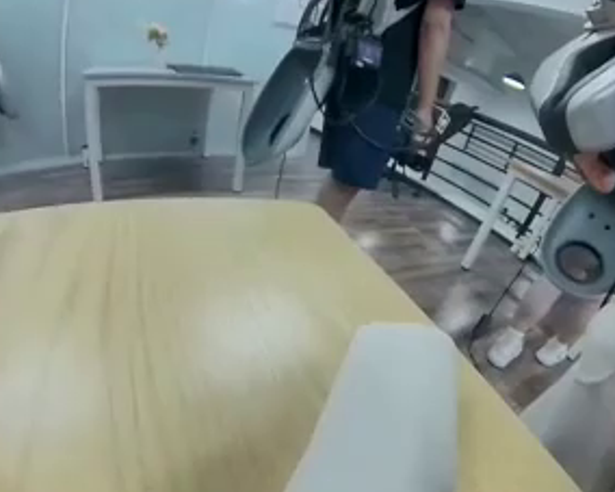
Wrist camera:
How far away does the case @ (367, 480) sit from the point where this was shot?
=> 0.3ft
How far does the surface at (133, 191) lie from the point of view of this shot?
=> 7.8ft
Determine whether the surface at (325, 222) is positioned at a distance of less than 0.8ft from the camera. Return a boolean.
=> false
